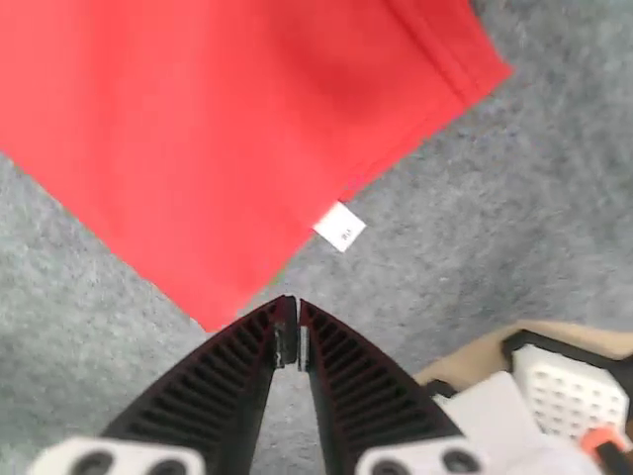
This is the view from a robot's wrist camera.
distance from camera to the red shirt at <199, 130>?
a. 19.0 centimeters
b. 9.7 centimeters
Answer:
a. 19.0 centimeters
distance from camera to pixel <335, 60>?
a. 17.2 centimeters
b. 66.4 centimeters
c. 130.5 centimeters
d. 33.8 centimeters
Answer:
a. 17.2 centimeters
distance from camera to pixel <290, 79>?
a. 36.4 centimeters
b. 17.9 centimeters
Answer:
b. 17.9 centimeters
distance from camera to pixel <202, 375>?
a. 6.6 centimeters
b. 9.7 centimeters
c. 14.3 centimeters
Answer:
b. 9.7 centimeters
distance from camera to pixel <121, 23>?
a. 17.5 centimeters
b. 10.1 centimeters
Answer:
a. 17.5 centimeters
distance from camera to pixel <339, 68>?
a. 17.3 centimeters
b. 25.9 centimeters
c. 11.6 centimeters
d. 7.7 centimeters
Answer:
a. 17.3 centimeters
